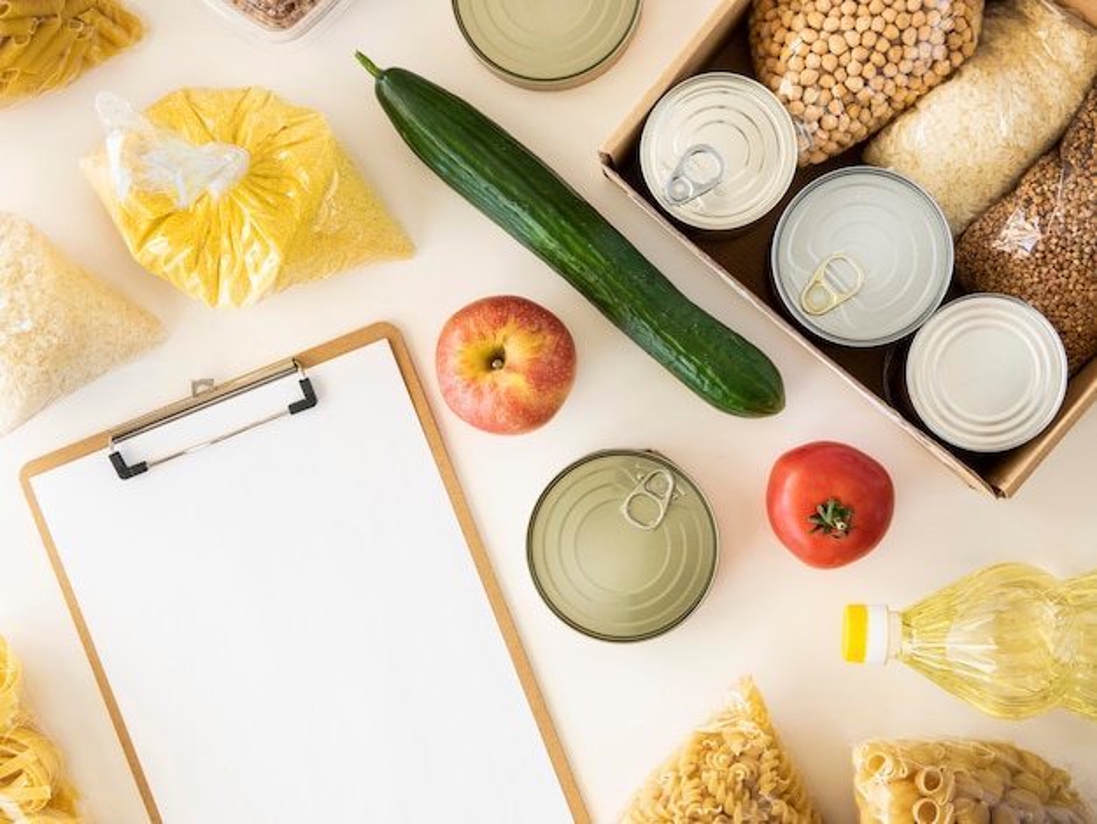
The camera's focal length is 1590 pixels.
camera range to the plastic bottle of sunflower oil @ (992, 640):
80.9 cm
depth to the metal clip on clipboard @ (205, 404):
88.3 cm
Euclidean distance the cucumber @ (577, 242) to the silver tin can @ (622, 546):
16.4 cm
